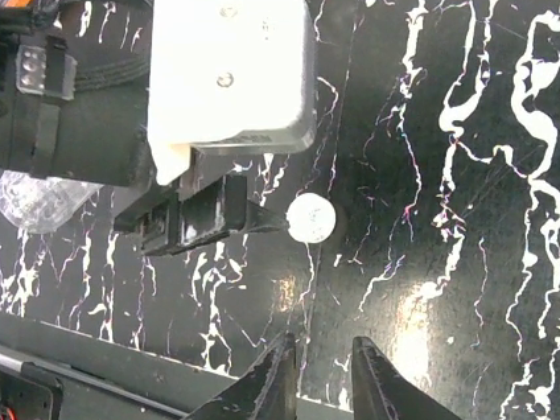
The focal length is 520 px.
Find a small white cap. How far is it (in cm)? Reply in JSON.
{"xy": [311, 215], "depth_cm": 33.8}
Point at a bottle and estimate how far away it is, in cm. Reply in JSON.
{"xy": [37, 206], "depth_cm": 43.5}
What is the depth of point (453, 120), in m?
0.293
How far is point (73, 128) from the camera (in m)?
0.190
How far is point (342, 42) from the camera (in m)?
0.336
